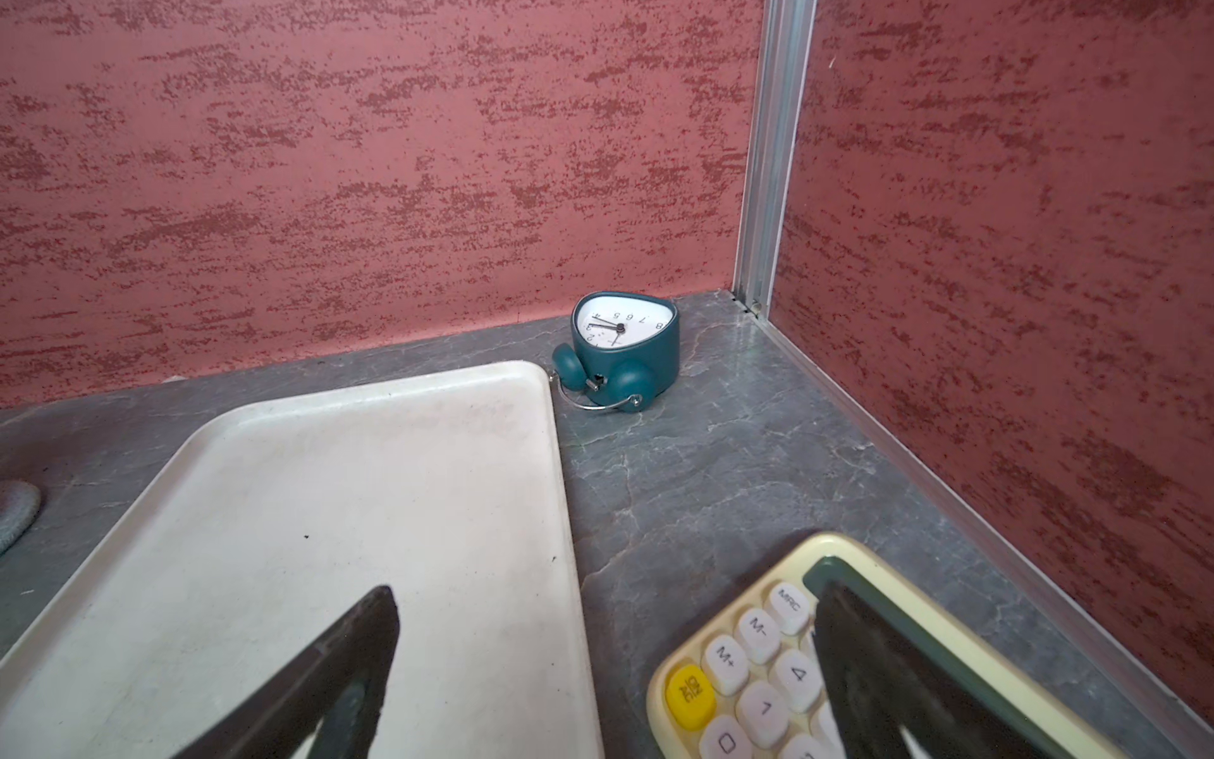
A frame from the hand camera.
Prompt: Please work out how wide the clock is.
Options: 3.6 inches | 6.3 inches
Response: 3.6 inches

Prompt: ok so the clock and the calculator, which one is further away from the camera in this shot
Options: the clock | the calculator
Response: the clock

